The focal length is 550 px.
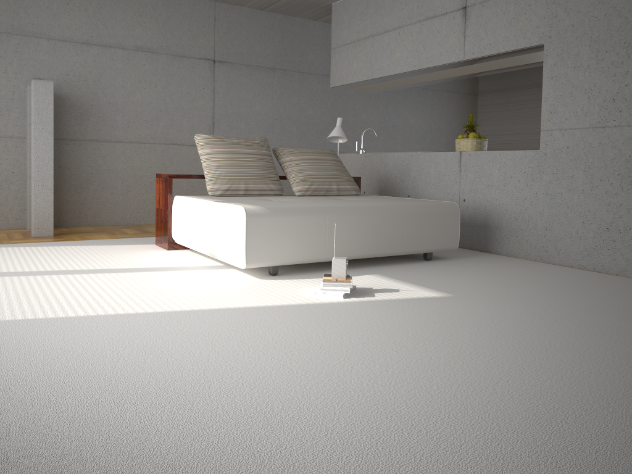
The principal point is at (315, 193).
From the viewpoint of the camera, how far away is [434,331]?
8.89 feet

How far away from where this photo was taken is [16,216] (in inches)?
258

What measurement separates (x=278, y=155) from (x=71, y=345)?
356 cm

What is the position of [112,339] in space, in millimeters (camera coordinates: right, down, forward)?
(-922, 664, 2474)

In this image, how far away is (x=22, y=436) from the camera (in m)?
1.59

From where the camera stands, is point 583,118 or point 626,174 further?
point 583,118

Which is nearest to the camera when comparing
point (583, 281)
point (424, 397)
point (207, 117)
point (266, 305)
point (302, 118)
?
point (424, 397)

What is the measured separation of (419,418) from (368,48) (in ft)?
19.4

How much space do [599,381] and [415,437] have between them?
92 cm

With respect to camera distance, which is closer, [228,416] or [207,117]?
[228,416]

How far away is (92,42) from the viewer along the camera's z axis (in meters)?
6.91

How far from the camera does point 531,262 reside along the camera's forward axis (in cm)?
488

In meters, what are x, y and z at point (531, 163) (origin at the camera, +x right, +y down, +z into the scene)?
(1.98, -0.28, 5.01)

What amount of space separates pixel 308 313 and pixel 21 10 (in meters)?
5.67

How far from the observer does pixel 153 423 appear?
1679 mm

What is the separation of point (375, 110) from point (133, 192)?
14.1 feet

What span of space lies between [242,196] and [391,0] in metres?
3.24

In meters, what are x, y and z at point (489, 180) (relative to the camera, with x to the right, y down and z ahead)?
(1.72, -0.13, 5.41)

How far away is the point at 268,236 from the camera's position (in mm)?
3887

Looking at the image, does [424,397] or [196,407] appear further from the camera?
[424,397]

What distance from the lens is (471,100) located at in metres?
10.6

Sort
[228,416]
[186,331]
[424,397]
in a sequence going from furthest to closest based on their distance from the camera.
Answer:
1. [186,331]
2. [424,397]
3. [228,416]

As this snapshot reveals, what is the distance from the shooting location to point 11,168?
21.3 feet
